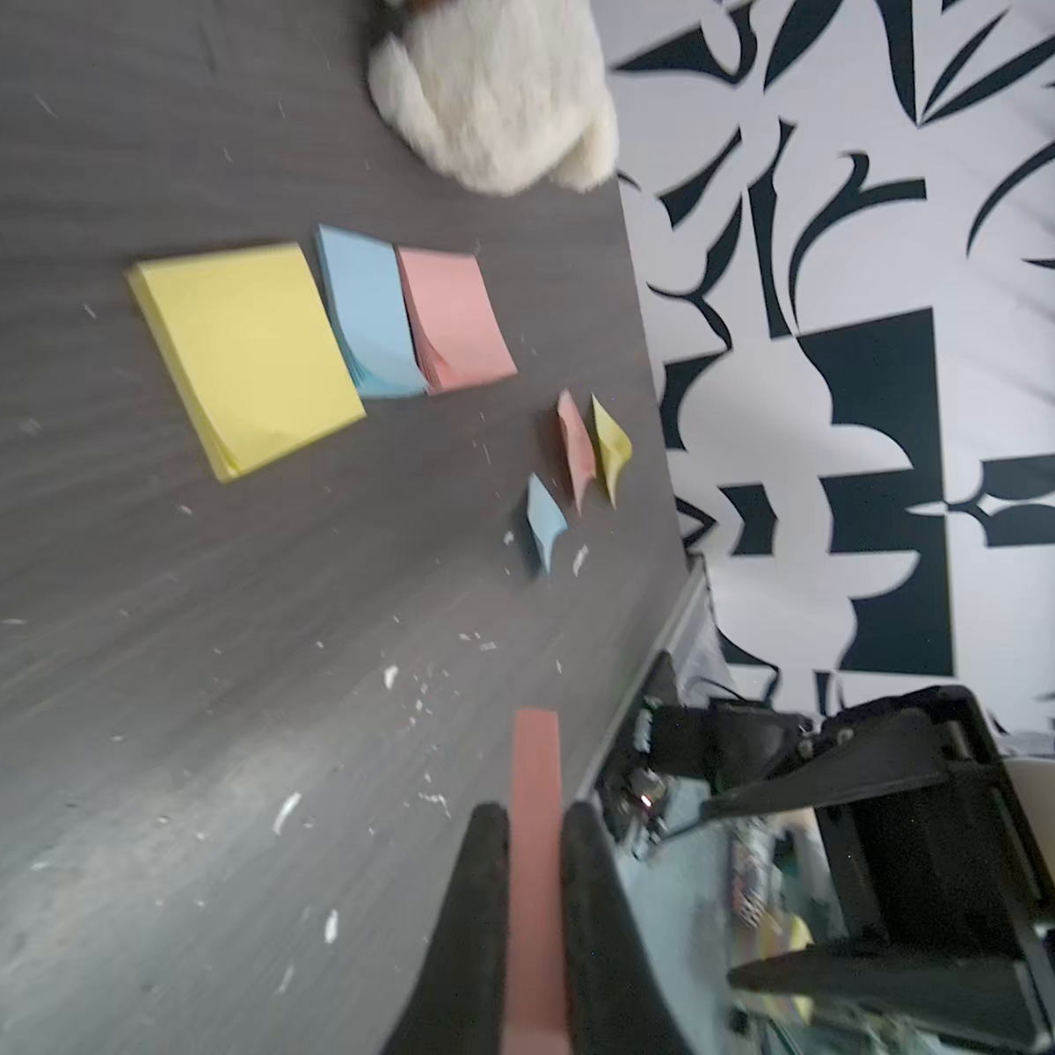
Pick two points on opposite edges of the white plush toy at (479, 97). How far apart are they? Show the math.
Real size ≈ 14.2 cm
Opposite edges: (372, 97), (610, 97)
Apparent size = 610 - 372 = 238 px
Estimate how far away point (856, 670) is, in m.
0.79
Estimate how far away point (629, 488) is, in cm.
62.7
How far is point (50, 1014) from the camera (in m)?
0.18
